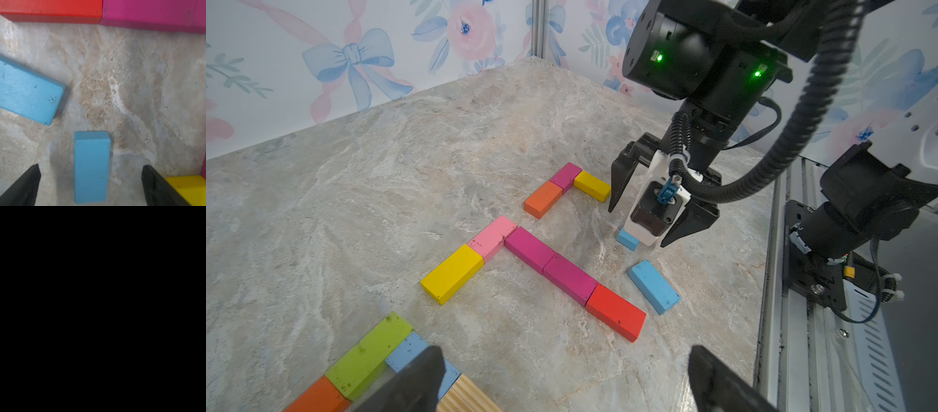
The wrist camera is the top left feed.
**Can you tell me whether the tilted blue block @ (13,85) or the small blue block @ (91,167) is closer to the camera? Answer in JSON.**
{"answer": "tilted blue block"}

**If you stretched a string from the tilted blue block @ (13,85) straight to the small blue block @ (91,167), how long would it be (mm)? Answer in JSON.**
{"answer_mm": 82}

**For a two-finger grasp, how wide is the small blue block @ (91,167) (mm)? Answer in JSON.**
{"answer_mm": 29}

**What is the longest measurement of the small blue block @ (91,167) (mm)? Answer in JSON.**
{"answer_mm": 61}

